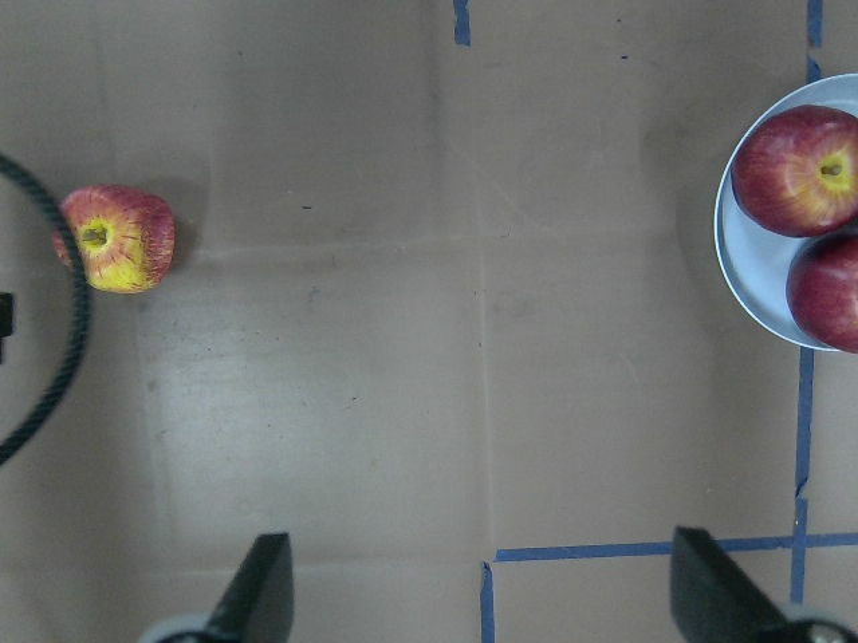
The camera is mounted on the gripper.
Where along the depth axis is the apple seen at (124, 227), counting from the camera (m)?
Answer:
0.381
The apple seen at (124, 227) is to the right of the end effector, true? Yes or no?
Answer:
no
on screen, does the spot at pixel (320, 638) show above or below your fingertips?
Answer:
below
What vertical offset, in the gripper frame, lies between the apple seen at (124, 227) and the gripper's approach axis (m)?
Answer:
up 0.094
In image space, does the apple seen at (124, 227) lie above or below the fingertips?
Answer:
above
